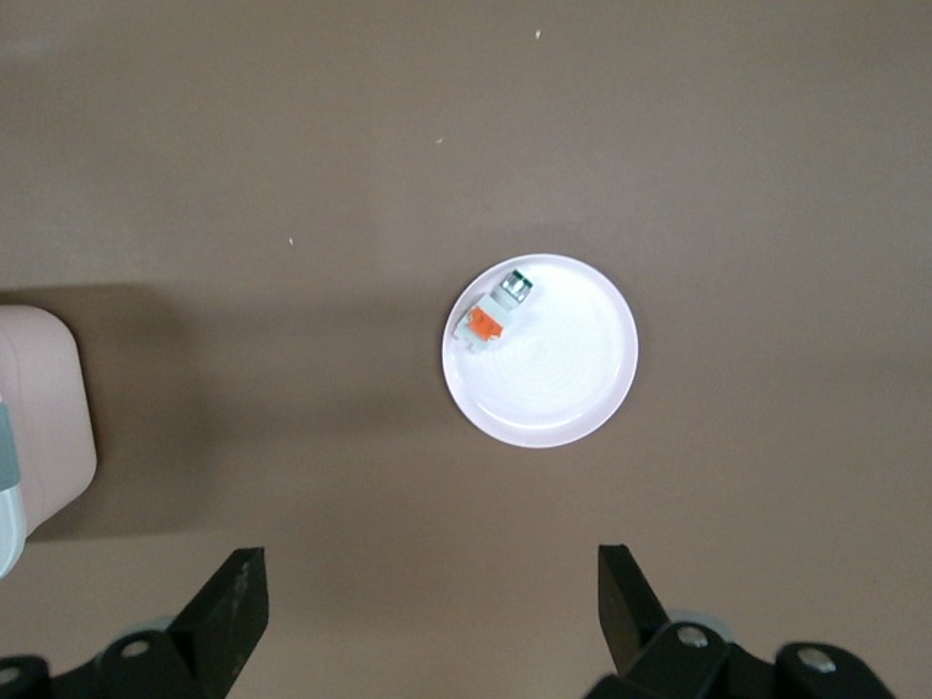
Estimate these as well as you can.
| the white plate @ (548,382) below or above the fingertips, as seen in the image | above |
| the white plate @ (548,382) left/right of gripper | right |
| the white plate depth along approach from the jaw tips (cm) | 38.9 |
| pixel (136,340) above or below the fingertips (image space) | above |
